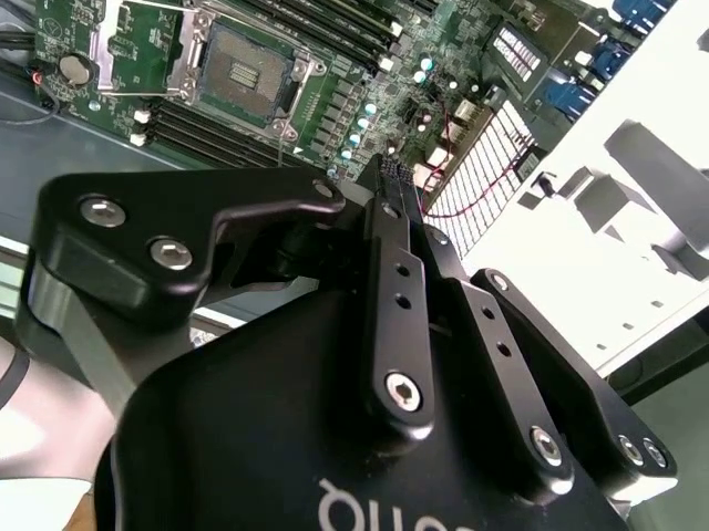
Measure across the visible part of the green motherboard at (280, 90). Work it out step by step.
True size ≈ 31.6 cm
Edge pixels: (53, 90), (476, 90)
Apparent size = 476 - 53 = 423 px
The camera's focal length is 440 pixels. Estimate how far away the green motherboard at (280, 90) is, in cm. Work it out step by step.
Depth = focal length * true size / apparent size = 440 * 31.6 / 423 = 32.9 cm
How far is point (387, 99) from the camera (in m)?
0.32
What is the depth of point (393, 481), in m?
0.07
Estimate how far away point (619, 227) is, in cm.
39.6
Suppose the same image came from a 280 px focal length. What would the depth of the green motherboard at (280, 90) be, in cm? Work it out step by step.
Depth = focal length * true size / apparent size = 280 * 31.6 / 423 = 20.9 cm
